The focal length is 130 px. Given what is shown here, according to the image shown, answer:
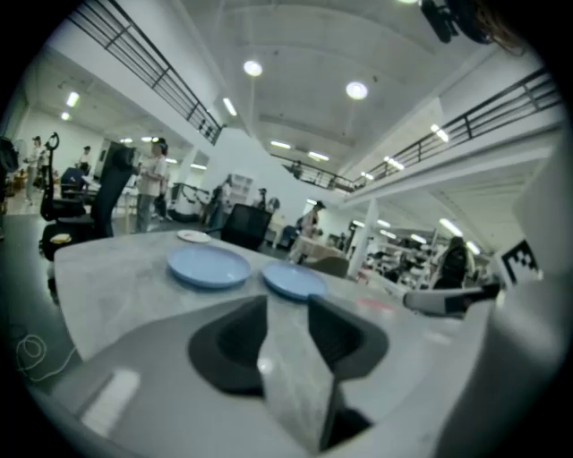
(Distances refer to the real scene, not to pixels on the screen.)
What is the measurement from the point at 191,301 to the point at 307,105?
670.4 centimetres

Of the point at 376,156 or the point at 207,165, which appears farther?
the point at 376,156

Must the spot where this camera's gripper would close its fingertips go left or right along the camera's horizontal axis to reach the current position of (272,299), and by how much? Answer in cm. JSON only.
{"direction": "left", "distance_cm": 4.7}

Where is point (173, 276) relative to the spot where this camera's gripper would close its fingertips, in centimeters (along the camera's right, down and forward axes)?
(-28.6, 6.3, 15.0)

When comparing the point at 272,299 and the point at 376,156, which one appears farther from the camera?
the point at 376,156

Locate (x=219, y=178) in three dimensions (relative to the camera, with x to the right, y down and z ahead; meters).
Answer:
(-2.156, -1.617, 3.880)

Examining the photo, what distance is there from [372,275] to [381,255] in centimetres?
75.7

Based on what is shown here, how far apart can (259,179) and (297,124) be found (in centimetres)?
422.4

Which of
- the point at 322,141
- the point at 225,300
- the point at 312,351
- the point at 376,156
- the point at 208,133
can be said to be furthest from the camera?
the point at 322,141

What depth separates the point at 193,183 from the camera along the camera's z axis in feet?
13.909

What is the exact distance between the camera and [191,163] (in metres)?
3.312

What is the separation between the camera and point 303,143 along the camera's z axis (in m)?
7.048

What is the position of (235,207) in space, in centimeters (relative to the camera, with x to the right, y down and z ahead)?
(-58.4, -23.9, 145.9)

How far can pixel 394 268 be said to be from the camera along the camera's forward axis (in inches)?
80.83

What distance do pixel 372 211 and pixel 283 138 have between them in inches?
262.82

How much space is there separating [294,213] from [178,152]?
4574 millimetres

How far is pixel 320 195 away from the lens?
18.174 ft

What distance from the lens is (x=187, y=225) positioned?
294.7 centimetres

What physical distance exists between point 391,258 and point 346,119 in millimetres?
5560

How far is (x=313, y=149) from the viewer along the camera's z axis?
7.396 metres

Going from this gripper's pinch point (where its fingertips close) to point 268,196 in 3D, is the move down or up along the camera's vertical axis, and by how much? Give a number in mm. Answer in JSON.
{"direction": "up", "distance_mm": 1072}

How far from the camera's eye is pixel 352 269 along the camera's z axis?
341.2cm

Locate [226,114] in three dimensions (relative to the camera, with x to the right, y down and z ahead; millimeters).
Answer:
(-2823, -5338, 4844)

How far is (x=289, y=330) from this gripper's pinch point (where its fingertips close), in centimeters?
19.6

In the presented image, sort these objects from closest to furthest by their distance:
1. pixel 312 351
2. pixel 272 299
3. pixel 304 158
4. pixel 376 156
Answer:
pixel 312 351
pixel 272 299
pixel 376 156
pixel 304 158

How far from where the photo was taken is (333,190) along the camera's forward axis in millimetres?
5654

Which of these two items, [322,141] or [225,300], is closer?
[225,300]
